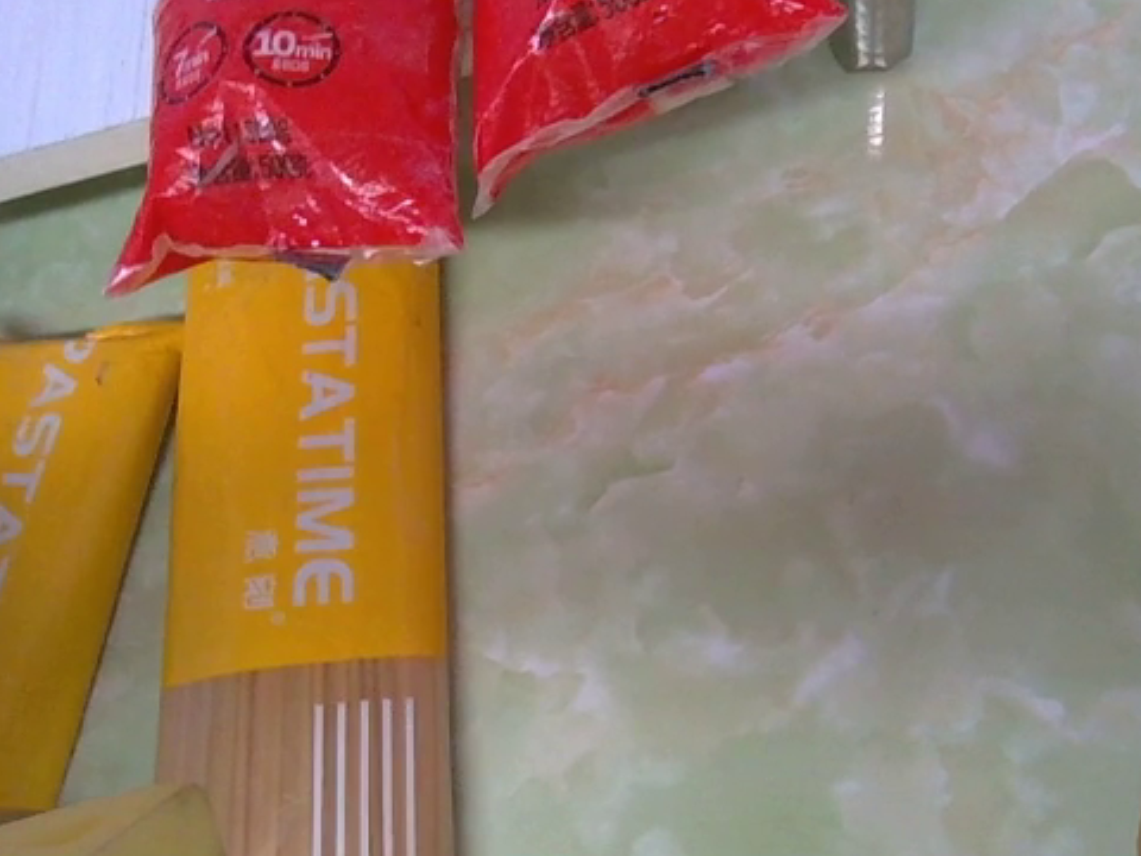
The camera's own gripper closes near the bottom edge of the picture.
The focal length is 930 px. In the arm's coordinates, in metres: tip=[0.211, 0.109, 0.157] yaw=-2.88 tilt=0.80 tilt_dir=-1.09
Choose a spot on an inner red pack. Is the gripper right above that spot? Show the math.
Inner red pack: pixel (303, 108)
Going straight down, the gripper lands at: (813, 797)
Gap right in the image ≈ -0.093 m
Gap up in the image ≈ 0.147 m
Image right, in the arm's axes = (cos(yaw), sin(yaw)) = (cos(-2.88), sin(-2.88)) = (-0.966, -0.259)
Image up, in the arm's axes = (-sin(yaw), cos(yaw)) = (0.259, -0.966)
Move = gap right × image right + gap up × image up = -0.093 × (-0.966, -0.259) + 0.147 × (0.259, -0.966) = (0.128, -0.118) m
New position = tip + move = (0.211, 0.109) + (0.128, -0.118) = (0.339, -0.009) m
Length of the move = √(0.128² + (-0.118)²) = 0.174 m
Lined up (within 0.02 m)? 0.174 ≥ 0.02, so no
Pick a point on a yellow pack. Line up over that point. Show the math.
Yellow pack: pixel (27, 483)
Going straight down, the gripper lands at: (813, 797)
Gap right in the image ≈ -0.226 m
Gap up in the image ≈ 0.093 m
Image right, in the arm's axes = (cos(yaw), sin(yaw)) = (cos(-2.88), sin(-2.88)) = (-0.966, -0.259)
Image up, in the arm's axes = (-sin(yaw), cos(yaw)) = (0.259, -0.966)
Move = gap right × image right + gap up × image up = -0.226 × (-0.966, -0.259) + 0.093 × (0.259, -0.966) = (0.242, -0.031) m
New position = tip + move = (0.211, 0.109) + (0.242, -0.031) = (0.453, 0.078) m
Length of the move = √(0.242² + (-0.031)²) = 0.244 m
Lined up before the move (within 0.02 m)? 0.244 ≥ 0.02, so no
